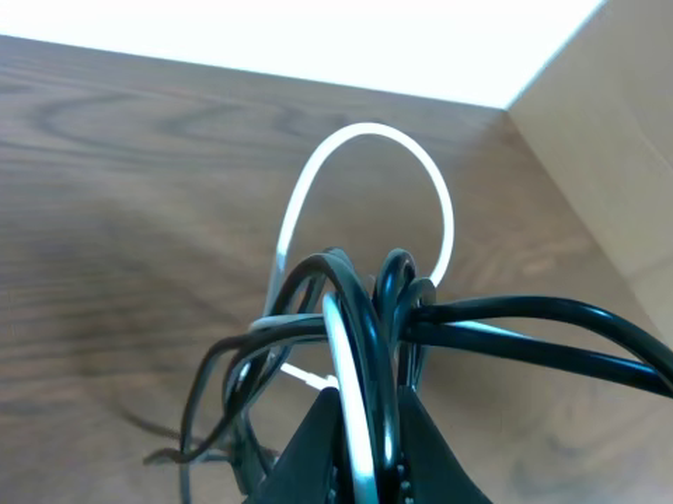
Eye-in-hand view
the surface at (x=90, y=129) depth value ... 42 centimeters
distance between the surface at (x=340, y=87) and the surface at (x=620, y=133) ... 48 centimeters
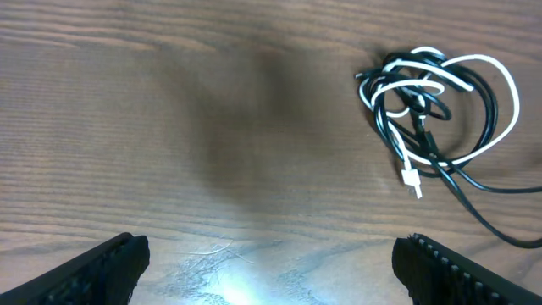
the surface at (x=291, y=202) depth value ... 25 centimeters
distance between the surface at (x=133, y=133) and the surface at (x=94, y=111) ... 4 centimeters
